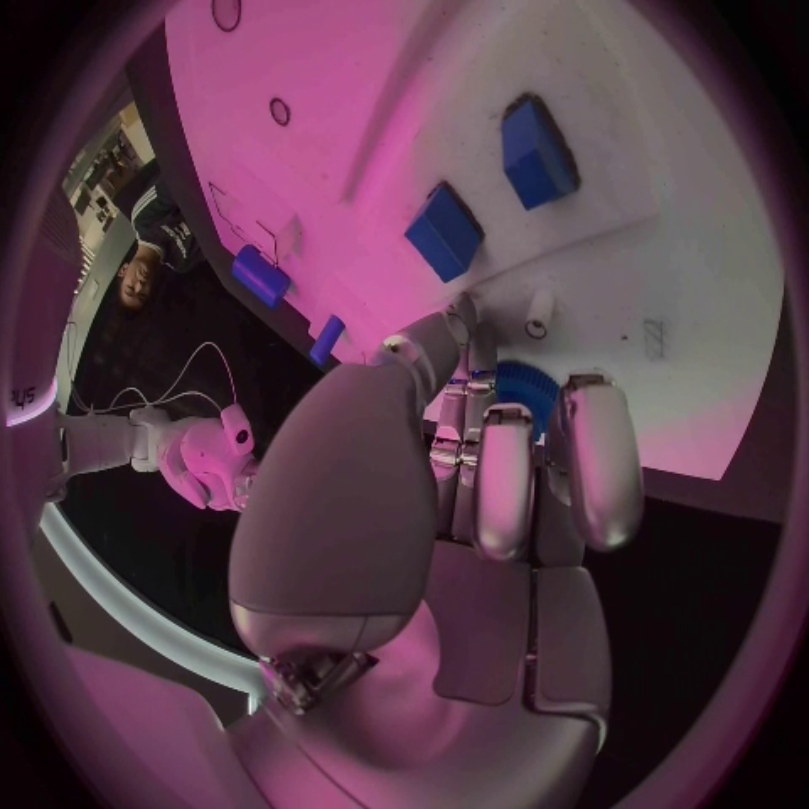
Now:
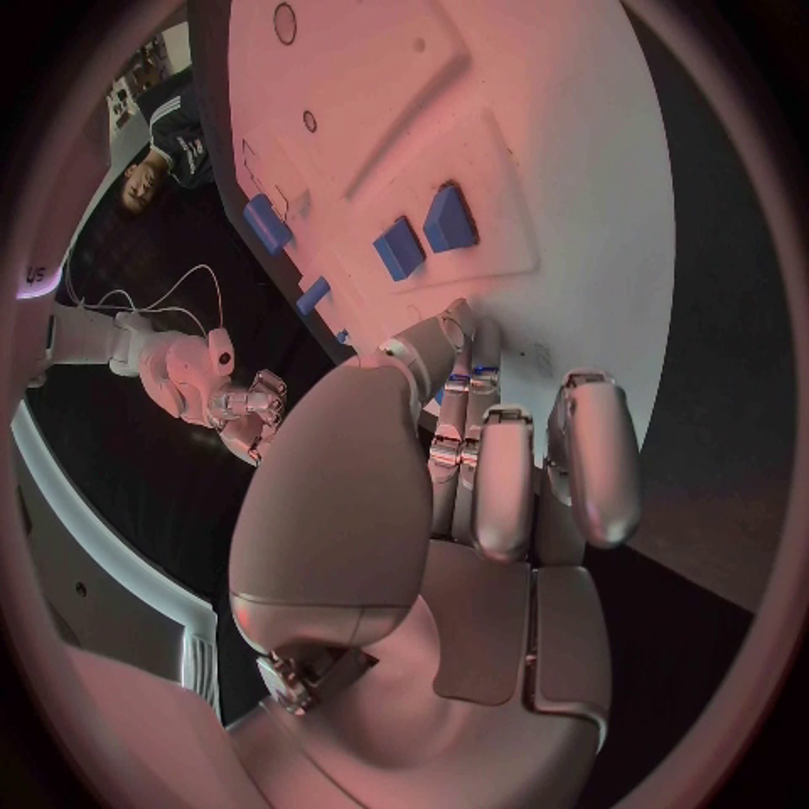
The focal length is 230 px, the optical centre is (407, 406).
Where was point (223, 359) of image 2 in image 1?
[240, 438]
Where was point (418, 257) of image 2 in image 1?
[474, 236]
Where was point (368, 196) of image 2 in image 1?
[377, 182]
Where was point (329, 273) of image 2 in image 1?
[340, 309]
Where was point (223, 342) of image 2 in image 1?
[237, 420]
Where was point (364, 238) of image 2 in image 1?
[383, 241]
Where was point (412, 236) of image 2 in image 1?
[460, 209]
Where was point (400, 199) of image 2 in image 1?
[433, 159]
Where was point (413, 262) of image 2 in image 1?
[470, 244]
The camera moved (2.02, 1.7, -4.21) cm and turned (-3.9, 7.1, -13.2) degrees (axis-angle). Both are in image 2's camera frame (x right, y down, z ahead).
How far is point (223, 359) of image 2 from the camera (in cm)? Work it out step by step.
In image 1: (240, 438)
Lens distortion: too large to triangulate
Depth by eye ≈ 25.3 cm
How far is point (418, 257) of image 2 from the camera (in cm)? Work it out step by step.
In image 1: (474, 236)
Lens distortion: too large to triangulate
Depth by eye ≈ 11.2 cm
